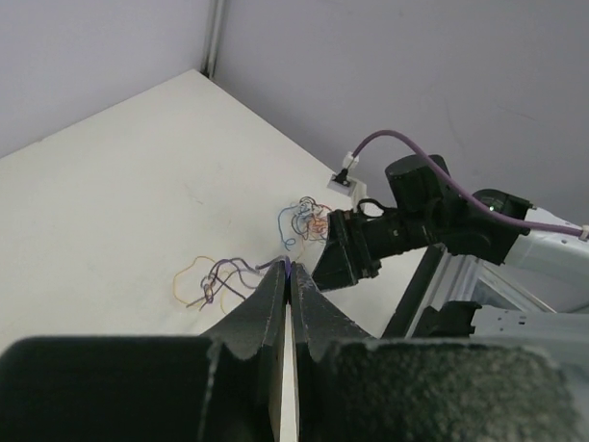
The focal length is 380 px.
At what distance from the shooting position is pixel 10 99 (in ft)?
1.905

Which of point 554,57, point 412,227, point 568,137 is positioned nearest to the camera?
point 412,227

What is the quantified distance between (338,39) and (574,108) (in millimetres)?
426

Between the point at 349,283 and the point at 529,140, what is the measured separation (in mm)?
440

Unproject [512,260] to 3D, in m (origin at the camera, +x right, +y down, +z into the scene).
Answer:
(0.252, 0.046, 0.434)

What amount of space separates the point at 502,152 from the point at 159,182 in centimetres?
64.2

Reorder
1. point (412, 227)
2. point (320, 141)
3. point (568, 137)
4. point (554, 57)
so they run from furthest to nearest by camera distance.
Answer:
point (320, 141) > point (568, 137) > point (554, 57) > point (412, 227)

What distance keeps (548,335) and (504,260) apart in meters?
0.135

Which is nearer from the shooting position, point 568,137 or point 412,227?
point 412,227

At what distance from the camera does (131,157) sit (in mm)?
715

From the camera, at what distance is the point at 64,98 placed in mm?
664

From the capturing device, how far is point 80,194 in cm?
63.9

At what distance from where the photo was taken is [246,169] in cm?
79.0

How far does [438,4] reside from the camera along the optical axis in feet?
2.031

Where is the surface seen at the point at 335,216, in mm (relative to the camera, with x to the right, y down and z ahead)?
(54, -6, 504)

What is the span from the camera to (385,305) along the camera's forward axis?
0.711m

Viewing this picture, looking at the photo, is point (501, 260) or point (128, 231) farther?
point (128, 231)

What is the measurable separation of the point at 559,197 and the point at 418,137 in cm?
28.0

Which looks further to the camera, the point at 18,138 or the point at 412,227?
the point at 18,138

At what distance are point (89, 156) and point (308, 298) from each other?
0.709 metres

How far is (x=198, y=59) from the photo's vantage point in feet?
3.004

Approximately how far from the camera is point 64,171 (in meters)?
0.653

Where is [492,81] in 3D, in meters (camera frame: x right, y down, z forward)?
(0.336, -0.237, 0.642)
